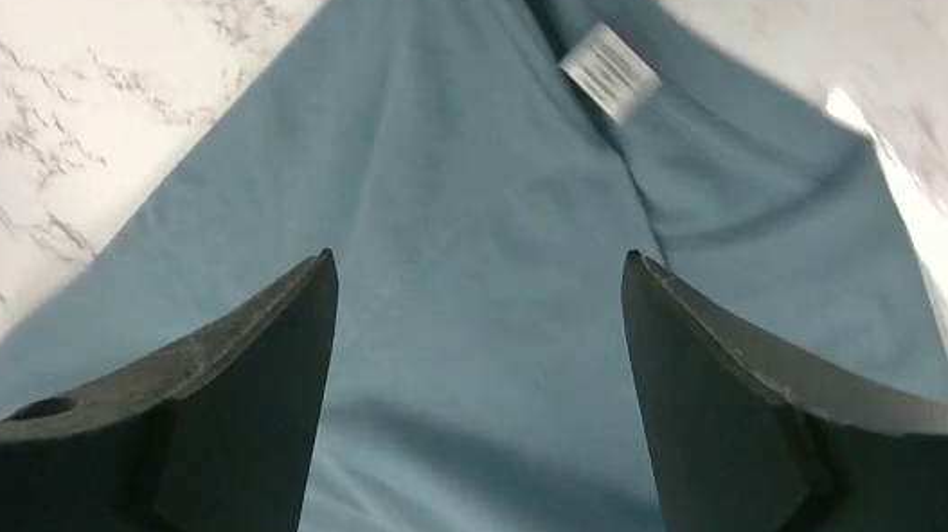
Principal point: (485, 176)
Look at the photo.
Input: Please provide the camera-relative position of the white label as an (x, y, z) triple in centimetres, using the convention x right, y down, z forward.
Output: 3.9, -3.6, 23.1
